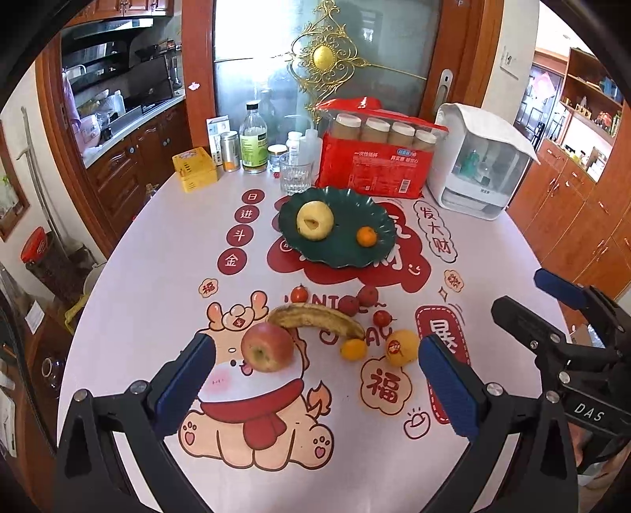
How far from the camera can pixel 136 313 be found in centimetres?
33.2

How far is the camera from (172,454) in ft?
0.687

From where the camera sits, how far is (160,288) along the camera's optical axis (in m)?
0.369

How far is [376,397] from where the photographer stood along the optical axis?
0.293 metres

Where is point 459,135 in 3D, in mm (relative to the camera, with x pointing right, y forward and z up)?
(345, 436, 313)

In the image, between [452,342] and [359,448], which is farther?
[452,342]

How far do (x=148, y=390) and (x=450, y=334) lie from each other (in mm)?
423

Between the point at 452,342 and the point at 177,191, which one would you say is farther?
the point at 177,191

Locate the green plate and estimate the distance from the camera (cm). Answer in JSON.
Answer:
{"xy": [355, 252], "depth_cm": 44.9}

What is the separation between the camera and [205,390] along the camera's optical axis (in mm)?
278

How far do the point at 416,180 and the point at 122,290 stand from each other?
2.313ft

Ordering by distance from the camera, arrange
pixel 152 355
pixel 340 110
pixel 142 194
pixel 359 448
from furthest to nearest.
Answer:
1. pixel 142 194
2. pixel 340 110
3. pixel 152 355
4. pixel 359 448

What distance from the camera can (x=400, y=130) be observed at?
1.506 feet

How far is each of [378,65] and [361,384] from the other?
0.726 metres

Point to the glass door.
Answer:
(275, 59)

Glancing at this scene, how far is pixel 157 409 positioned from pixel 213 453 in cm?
26.5

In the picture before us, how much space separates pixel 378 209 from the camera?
0.516 m

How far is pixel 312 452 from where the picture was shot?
0.241 meters

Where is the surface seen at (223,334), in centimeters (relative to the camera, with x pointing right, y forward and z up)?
(-13.5, 33.4, -9.9)

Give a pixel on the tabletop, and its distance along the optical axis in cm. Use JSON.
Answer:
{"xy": [130, 276], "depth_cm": 37.7}
